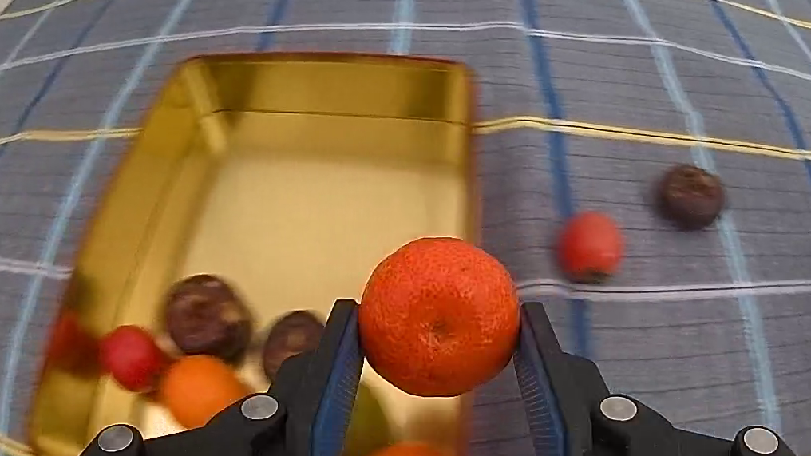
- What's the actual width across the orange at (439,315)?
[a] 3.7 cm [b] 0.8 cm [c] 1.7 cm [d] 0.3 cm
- a
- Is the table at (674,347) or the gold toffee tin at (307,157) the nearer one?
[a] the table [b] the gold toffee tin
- a
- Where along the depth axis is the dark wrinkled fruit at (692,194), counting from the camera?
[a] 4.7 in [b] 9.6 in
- b
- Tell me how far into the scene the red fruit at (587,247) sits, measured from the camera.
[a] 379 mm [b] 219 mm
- b
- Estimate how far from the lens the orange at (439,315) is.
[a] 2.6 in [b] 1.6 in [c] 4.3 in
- c
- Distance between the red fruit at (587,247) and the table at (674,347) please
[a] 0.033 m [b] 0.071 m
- b
